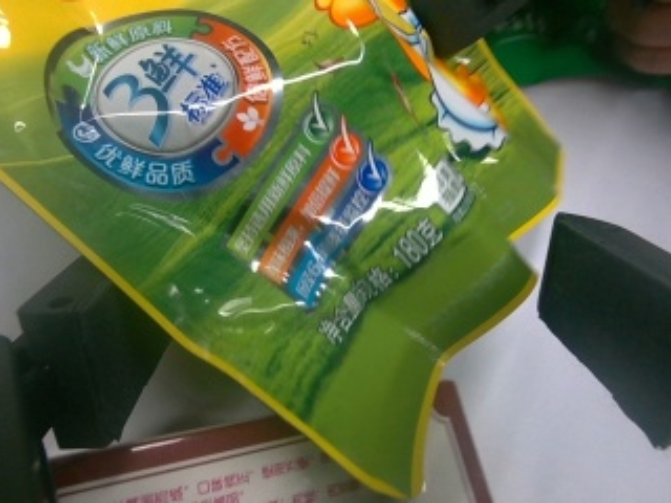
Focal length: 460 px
Operator: I want to know how far pixel (x=604, y=256) is from pixel (x=70, y=351). [inches] Format: JSON
Robot: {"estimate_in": 3.3}
Operator: Report the depth value at pixel (x=646, y=122). [inches] Format: JSON
Robot: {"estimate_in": 8.7}
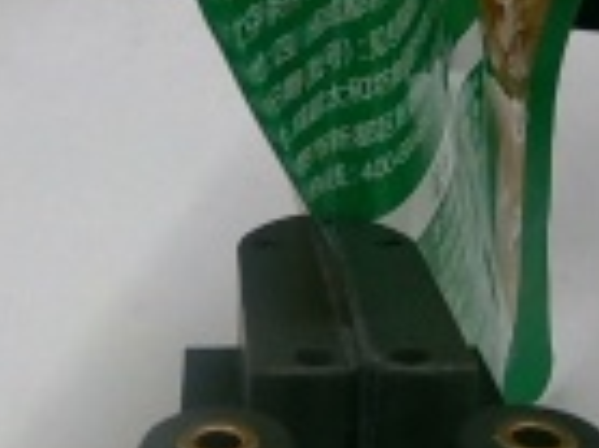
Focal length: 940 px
Operator: I want to know how far pixel (x=355, y=389) is from pixel (x=221, y=282). [inches] Format: JSON
Robot: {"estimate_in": 8.7}
Operator: Report the depth value at pixel (x=221, y=282). [inches] Format: JSON
Robot: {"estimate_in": 12.0}
